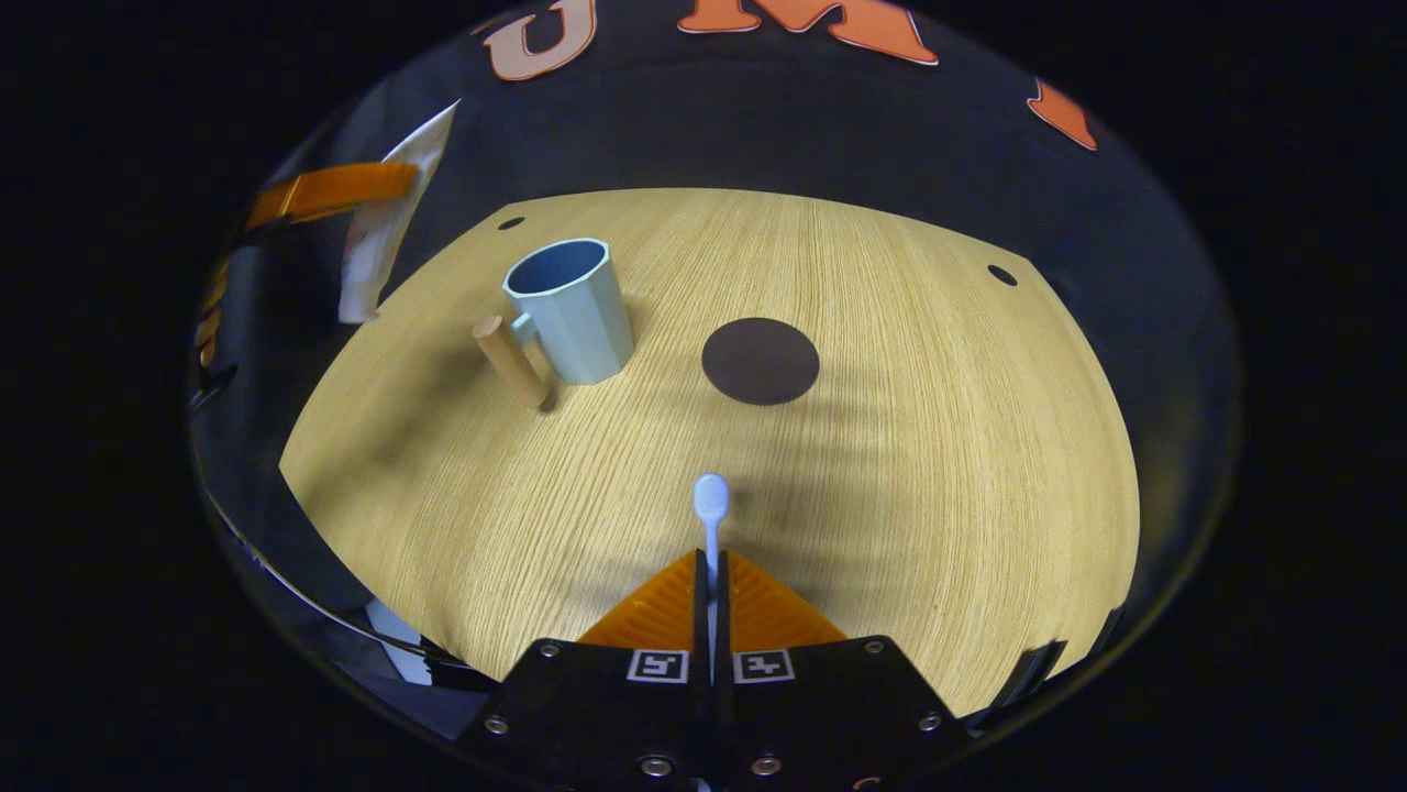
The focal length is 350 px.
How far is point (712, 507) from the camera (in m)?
0.136
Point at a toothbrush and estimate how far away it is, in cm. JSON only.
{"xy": [711, 503], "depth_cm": 13.7}
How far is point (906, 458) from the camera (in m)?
0.203
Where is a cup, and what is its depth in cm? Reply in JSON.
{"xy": [566, 309], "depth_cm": 18.7}
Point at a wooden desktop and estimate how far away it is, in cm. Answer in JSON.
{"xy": [933, 441], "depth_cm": 20.8}
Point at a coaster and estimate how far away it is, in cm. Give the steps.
Location: (761, 361)
Edge pixels: (701, 361), (819, 361)
Size in the image = 819 - 701 = 118 px
Real size: about 8.8 cm
Depth = focal length * real size / size in the image = 350 * 8.8 / 118 = 26.1 cm
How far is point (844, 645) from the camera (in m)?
0.064
